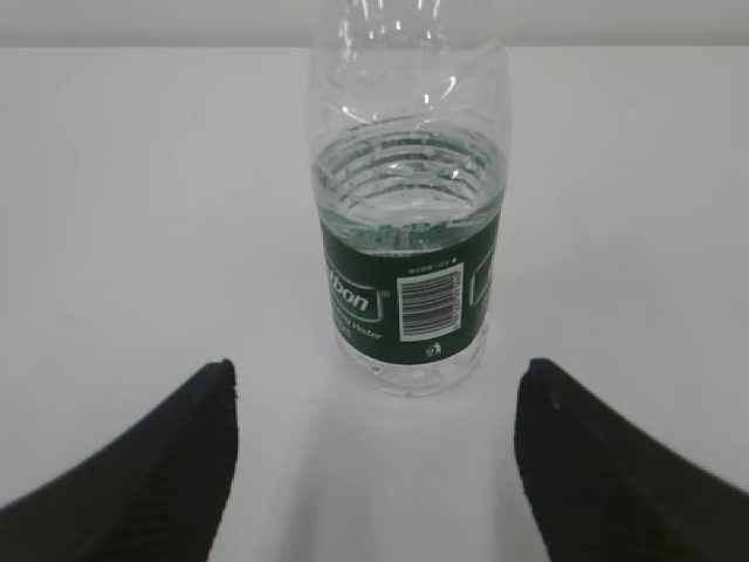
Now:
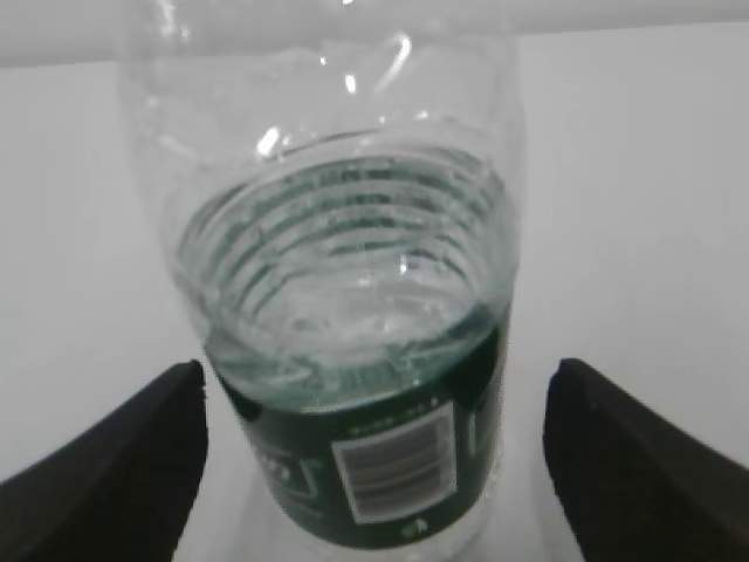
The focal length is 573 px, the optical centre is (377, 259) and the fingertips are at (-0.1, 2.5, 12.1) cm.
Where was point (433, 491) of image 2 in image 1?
[447, 323]
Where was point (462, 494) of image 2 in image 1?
[463, 333]
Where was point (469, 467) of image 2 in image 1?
[468, 314]
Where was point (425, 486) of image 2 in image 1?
[443, 318]
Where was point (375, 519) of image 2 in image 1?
[411, 338]
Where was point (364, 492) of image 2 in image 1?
[408, 316]
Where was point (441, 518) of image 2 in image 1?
[449, 347]
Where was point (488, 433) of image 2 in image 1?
[481, 296]
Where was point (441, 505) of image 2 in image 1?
[450, 335]
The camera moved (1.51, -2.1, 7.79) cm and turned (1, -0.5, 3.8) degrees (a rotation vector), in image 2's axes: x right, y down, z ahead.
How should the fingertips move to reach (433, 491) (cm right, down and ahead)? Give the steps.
In image 1: (447, 323)
Lens distortion: small
Without the rotation = (447, 323) rotated by (-1, 0.5, -3.8) degrees = (457, 328)
Parallax in y = 328 - 491 = -163 px
Pixels from centre = 328 - 259 = 69 px
Depth = (focal length * move down - pixels from centre * move ahead) / parallax = (573 * (-2.1) - 69 * 7.79) / (-163) = (-1203.3 - 537.51) / (-163) = -1740.81 / (-163) = 10.7 cm
Right of the camera = (x - centre x) * depth / focal length = (433 - 377) * 10.7 / 573 = 1.0 cm
Down from the camera = (y - centre y) * depth / focal length = (491 - 259) * 10.7 / 573 = 4.3 cm
From the fingertips = (right, down, depth) - fingertips = (1.0, 4.3, 10.7) - (-0.1, 2.5, 12.1) = (1.1, 1.8, -1.4) cm
Between the fingers? yes
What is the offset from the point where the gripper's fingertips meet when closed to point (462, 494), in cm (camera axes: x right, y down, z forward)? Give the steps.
In image 1: (463, 333)
Lens distortion: small
Without the rotation = (463, 333) rotated by (-1, 0.5, -3.8) degrees = (473, 337)
Parallax in y = 337 - 494 = -157 px
Pixels from centre = 337 - 259 = 78 px
Depth = (focal length * move down - pixels from centre * move ahead) / parallax = (573 * (-2.1) - 78 * 7.79) / (-157) = (-1203.3 - 607.62) / (-157) = -1810.92 / (-157) = 11.5 cm
Right of the camera = (x - centre x) * depth / focal length = (462 - 377) * 11.5 / 573 = 1.7 cm
Down from the camera = (y - centre y) * depth / focal length = (494 - 259) * 11.5 / 573 = 4.7 cm
From the fingertips = (right, down, depth) - fingertips = (1.7, 4.7, 11.5) - (-0.1, 2.5, 12.1) = (1.8, 2.2, -0.6) cm
Between the fingers? maybe
